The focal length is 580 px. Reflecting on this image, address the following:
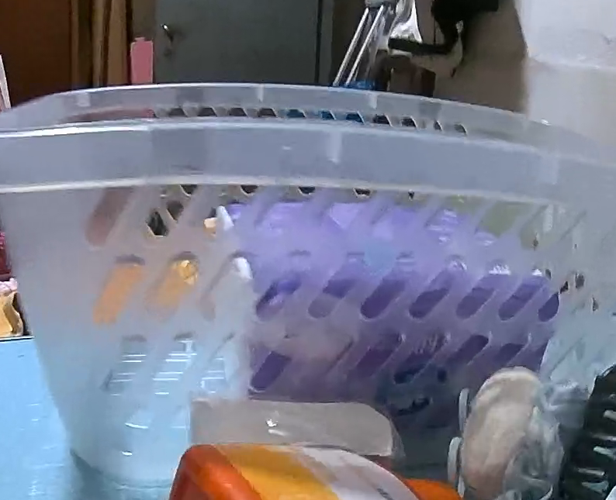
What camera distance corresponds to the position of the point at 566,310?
19.3 centimetres

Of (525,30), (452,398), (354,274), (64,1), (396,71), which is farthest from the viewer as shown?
(64,1)

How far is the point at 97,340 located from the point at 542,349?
155mm

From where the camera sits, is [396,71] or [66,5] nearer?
[396,71]

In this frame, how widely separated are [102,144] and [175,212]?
0.029m

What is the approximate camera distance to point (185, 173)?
0.140m

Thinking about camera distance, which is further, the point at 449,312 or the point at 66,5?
the point at 66,5

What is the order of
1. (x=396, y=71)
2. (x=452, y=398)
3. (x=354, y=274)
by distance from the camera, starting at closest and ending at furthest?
(x=354, y=274)
(x=452, y=398)
(x=396, y=71)

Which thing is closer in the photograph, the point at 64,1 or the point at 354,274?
the point at 354,274

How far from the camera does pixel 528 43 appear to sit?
1169mm

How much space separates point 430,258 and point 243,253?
56mm

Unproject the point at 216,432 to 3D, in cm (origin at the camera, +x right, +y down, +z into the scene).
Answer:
(-2.7, 5.4, 16.4)

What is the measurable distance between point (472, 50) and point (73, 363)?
142.2 cm

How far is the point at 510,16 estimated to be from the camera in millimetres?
1225

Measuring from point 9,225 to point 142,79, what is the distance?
99.08 inches

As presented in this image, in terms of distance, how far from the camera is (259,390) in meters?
0.186

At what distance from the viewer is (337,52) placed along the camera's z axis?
8.590ft

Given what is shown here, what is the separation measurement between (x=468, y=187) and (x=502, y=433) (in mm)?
71

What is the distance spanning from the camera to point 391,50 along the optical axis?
148.4 centimetres

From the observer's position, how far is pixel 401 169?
0.487ft

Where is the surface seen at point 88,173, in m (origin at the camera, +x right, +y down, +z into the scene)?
(-0.053, -0.021, 0.136)

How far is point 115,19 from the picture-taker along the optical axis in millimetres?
2334

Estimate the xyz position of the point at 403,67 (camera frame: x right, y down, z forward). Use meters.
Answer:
(0.275, -0.552, 1.645)
